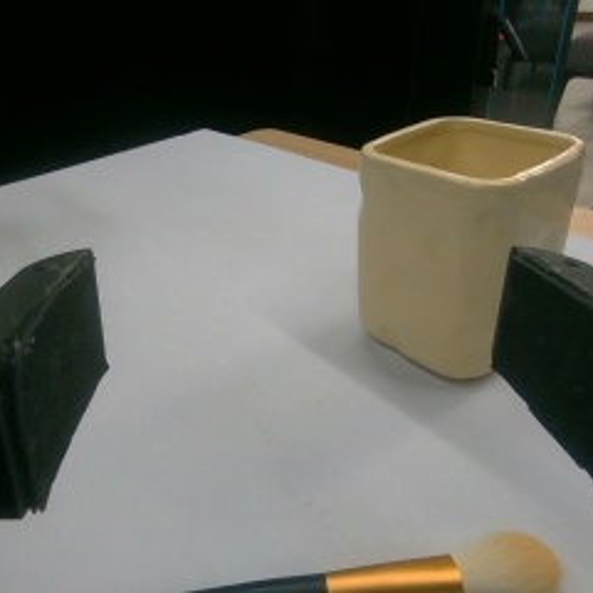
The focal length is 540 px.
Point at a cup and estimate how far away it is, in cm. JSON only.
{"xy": [426, 243], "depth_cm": 24.0}
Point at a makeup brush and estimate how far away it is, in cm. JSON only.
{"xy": [507, 564], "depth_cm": 18.0}
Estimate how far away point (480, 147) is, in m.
0.288
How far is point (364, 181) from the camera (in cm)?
26.1
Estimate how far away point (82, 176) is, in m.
0.610
